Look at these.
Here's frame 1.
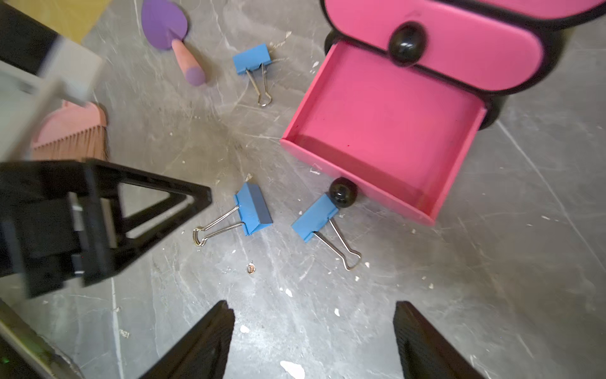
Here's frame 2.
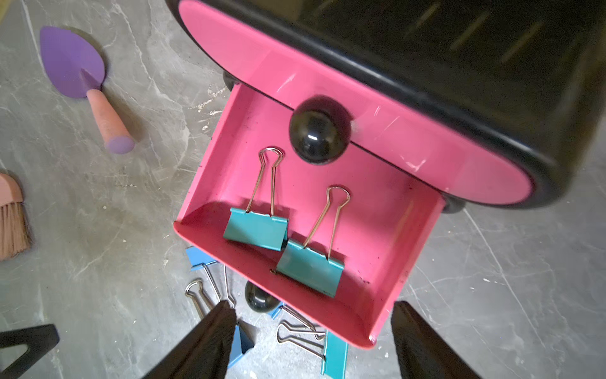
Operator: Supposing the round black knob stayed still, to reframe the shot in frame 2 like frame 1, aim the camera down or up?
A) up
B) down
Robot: B) down
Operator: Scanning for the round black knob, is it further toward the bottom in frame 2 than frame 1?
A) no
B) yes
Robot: B) yes
